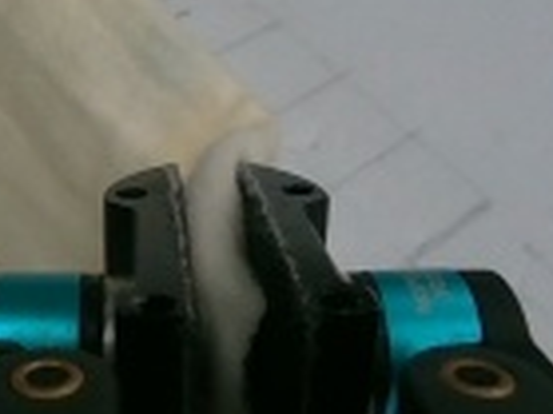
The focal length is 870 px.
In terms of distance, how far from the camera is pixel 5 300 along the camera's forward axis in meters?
0.080

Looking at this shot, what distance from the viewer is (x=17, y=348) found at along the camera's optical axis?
78 mm

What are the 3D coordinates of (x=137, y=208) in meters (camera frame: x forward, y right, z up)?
(0.091, -0.015, 0.000)

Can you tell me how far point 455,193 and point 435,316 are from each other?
0.092 metres

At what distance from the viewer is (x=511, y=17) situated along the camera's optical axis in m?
0.212

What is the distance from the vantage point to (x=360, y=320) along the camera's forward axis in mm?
78

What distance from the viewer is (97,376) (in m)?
0.068

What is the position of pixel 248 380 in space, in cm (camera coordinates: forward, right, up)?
(9.1, -0.3, -1.8)

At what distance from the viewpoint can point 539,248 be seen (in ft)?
0.561

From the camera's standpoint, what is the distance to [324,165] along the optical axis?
171 mm

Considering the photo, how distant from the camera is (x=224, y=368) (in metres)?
0.092

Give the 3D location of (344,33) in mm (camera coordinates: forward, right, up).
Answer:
(196, 14, 38)

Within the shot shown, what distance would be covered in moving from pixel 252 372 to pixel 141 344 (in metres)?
0.018

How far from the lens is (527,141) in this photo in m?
0.188
